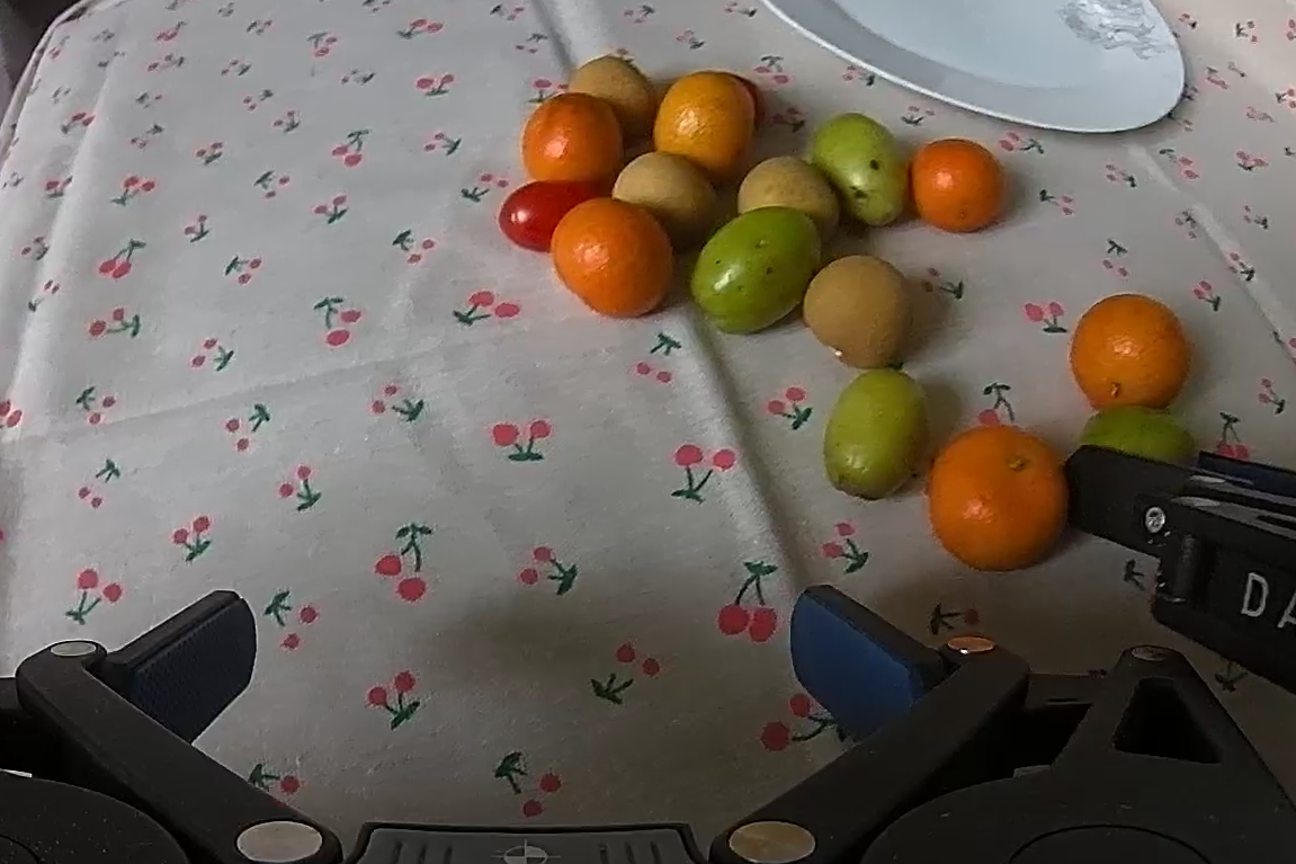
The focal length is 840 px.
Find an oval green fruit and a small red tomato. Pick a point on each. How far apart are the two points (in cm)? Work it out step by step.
Oval green fruit: at (754, 269), depth ≈ 19.8 cm
Small red tomato: at (536, 207), depth ≈ 22.6 cm
Offset across the image ≈ 5.7 cm
Depth offset = 22.6 − 19.8 = 2.8 cm
Straight-line distance = √(offset across the image² + depth offset²) = √(5.7² + 2.8²) = 6.4 cm
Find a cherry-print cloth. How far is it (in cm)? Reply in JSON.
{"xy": [524, 539], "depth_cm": 18.7}
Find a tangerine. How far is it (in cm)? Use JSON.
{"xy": [999, 478], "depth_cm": 15.5}
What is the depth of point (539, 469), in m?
0.197
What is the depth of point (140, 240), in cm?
26.0
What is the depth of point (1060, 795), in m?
0.059
